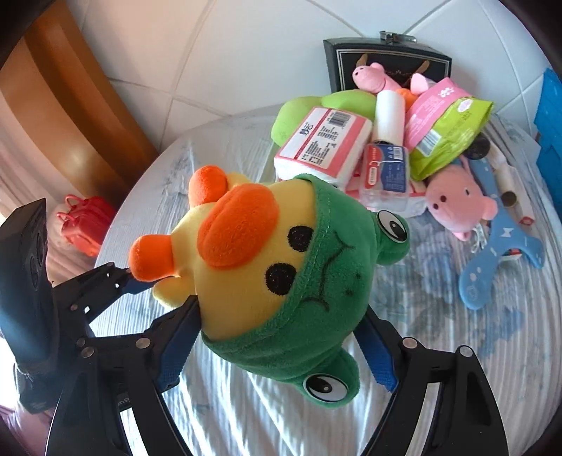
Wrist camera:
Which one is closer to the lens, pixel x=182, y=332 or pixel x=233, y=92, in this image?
Pixel x=182, y=332
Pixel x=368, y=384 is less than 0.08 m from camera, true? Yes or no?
No
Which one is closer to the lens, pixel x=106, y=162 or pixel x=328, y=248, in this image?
Pixel x=328, y=248
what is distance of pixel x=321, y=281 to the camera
0.081 m
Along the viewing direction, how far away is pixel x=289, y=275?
0.084 m
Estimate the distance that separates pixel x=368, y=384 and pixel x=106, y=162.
0.812 m
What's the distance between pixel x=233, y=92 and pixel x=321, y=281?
0.609 m
